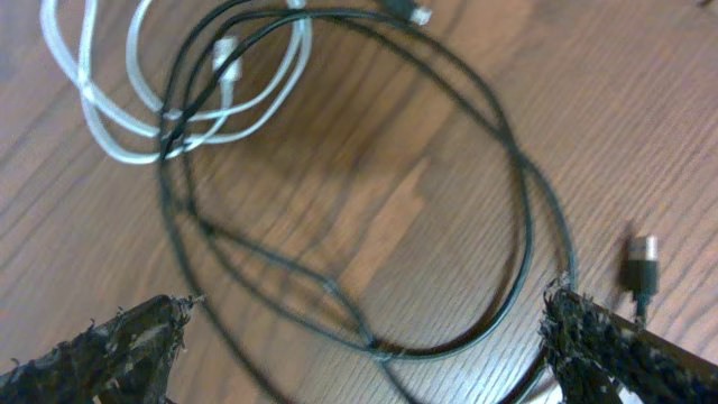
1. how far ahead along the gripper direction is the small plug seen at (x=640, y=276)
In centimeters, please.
8.6 cm
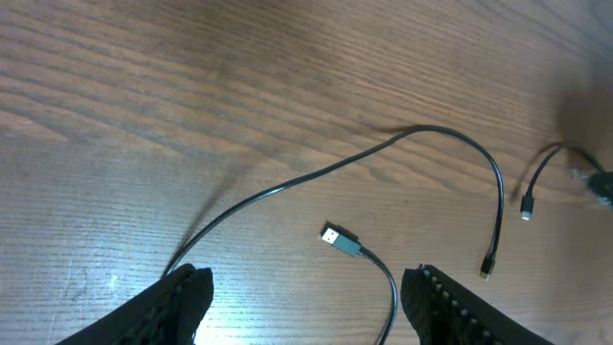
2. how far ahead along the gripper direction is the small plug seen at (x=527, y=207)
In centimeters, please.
25.1 cm
